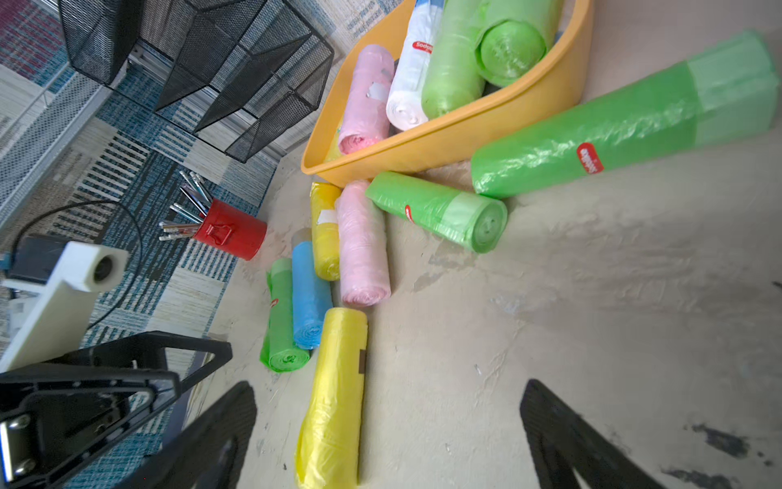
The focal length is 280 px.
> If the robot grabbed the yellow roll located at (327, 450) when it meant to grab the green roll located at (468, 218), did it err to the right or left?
left
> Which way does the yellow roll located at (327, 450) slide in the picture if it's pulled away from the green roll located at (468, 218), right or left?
left
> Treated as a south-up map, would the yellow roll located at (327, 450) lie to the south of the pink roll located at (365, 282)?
no
